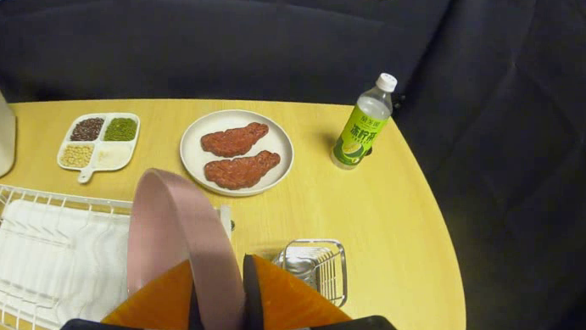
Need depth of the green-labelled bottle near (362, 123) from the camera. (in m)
0.43 meters
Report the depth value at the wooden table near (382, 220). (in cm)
45 centimeters
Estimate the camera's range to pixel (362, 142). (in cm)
46 centimeters
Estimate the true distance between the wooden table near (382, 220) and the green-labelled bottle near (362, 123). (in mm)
188 millimeters
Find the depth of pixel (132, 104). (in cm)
52 centimeters
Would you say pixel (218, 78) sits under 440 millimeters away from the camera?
no
